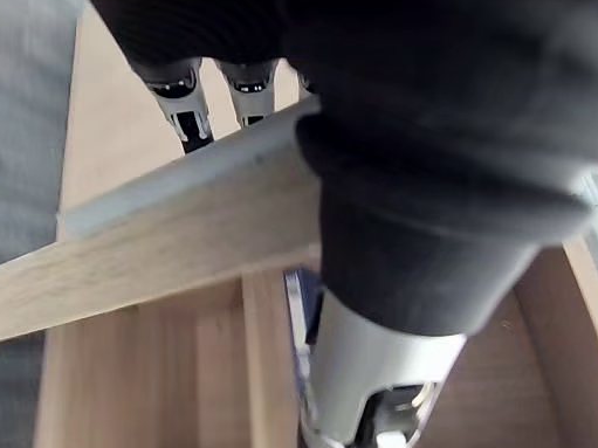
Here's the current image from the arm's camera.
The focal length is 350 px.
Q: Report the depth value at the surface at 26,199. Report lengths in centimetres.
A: 71.3
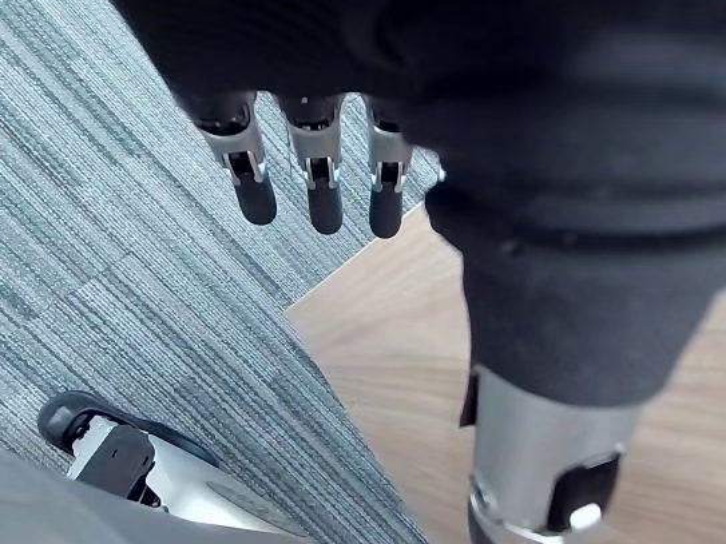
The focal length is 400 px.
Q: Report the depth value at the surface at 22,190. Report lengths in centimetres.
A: 46.2
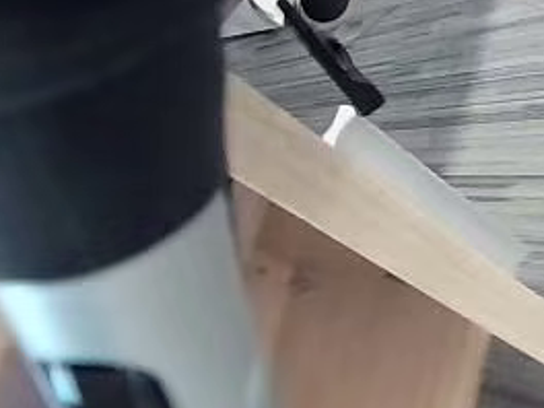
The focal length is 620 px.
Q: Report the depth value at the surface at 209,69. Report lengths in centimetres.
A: 6.2
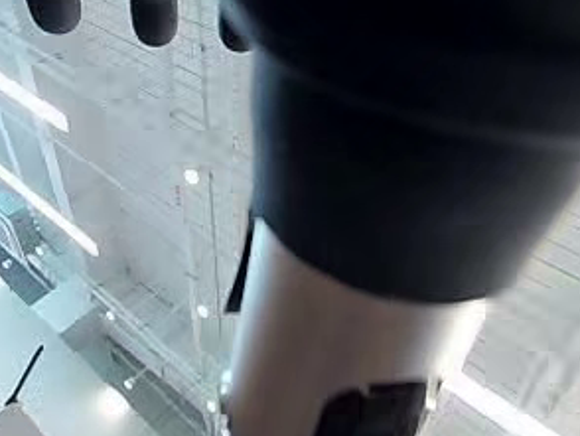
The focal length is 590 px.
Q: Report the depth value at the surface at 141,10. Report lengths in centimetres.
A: 20.1
